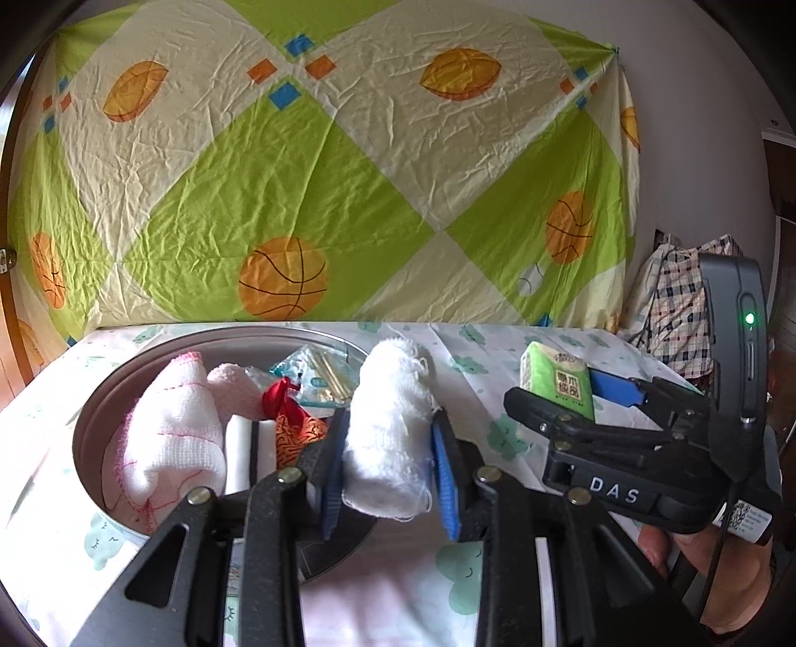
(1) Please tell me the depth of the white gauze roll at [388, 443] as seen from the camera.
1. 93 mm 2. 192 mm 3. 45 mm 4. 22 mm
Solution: 1
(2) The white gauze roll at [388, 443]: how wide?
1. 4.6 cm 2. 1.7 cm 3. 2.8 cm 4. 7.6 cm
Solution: 3
